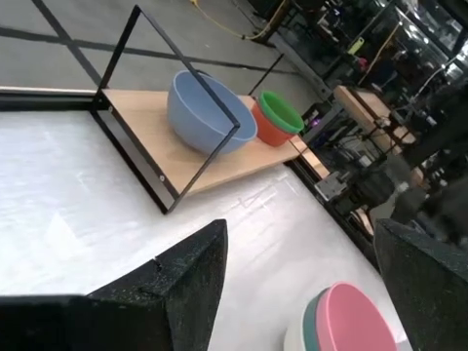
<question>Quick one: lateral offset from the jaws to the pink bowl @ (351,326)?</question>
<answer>right by 9.6 centimetres</answer>
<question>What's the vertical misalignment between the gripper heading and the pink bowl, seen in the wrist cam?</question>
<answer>down by 28.1 centimetres</answer>
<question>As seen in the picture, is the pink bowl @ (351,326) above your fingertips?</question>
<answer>no</answer>
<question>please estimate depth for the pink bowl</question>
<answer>~43.0 centimetres</answer>
